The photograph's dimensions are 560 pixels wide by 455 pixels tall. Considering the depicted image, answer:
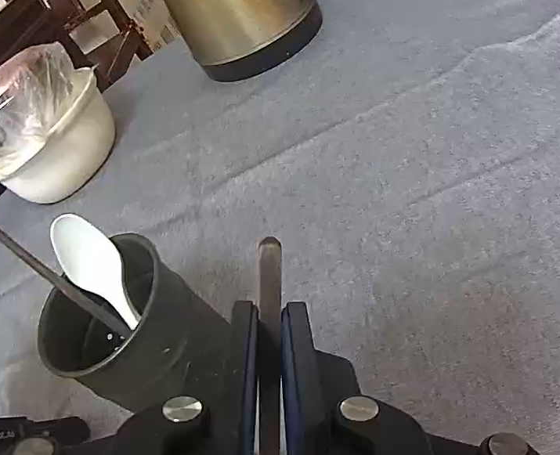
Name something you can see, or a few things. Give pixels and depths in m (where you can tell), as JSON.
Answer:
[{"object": "cup", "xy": [130, 332]}, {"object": "white spoon", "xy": [91, 261], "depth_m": 0.236}, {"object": "plastic bag", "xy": [20, 101], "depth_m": 0.439}]

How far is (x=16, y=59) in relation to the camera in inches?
18.09

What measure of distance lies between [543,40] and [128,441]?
1.295 feet

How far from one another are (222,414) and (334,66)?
41.3 centimetres

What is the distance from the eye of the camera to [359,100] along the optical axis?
38.7cm

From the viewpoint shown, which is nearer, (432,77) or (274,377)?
(274,377)

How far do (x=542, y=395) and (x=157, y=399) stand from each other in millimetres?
183

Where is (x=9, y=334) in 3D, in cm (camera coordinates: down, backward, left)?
(11.0, -41.1, 26.3)

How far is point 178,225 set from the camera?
39.2 cm

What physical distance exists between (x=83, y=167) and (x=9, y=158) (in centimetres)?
8.7

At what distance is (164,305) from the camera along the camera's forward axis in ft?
0.685

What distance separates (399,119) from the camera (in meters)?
0.350

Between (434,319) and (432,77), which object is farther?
(432,77)

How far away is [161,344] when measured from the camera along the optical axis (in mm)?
207

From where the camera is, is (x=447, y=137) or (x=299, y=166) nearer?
(x=447, y=137)

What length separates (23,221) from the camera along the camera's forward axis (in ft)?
1.778

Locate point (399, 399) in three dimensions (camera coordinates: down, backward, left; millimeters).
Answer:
(87, -225, -59)

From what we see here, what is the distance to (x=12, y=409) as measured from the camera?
0.342 meters
